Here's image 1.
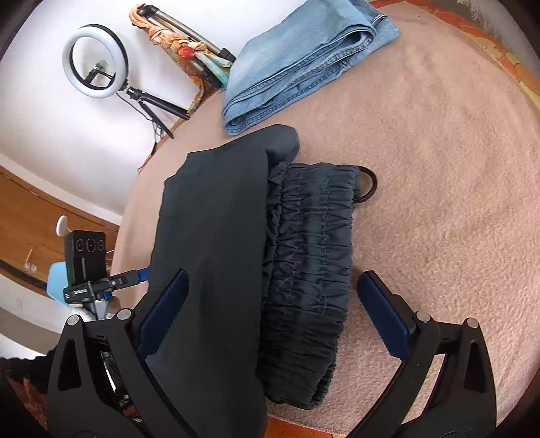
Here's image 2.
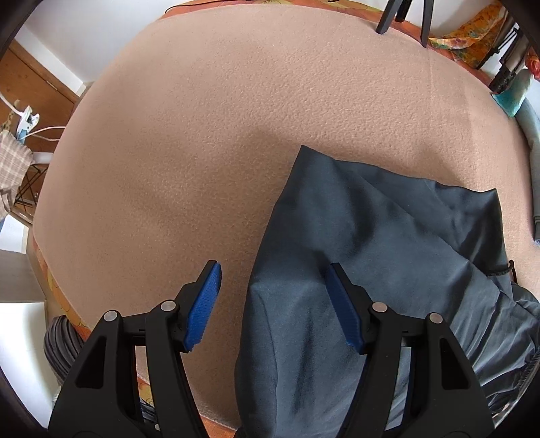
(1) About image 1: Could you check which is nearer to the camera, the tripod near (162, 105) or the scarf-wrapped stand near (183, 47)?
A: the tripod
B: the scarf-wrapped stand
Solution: B
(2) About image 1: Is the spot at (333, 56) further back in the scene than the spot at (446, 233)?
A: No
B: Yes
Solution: B
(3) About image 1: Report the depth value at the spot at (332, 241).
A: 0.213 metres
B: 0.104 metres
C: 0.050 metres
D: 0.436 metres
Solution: B
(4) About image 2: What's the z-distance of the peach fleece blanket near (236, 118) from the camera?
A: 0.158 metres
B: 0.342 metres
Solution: A
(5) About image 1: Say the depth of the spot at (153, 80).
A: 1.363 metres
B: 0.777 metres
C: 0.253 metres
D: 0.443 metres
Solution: D
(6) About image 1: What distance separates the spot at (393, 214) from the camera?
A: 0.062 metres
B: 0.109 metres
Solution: B
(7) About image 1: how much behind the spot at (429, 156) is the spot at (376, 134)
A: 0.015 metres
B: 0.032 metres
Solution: B
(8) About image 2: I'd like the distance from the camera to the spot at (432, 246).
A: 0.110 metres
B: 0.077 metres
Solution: A
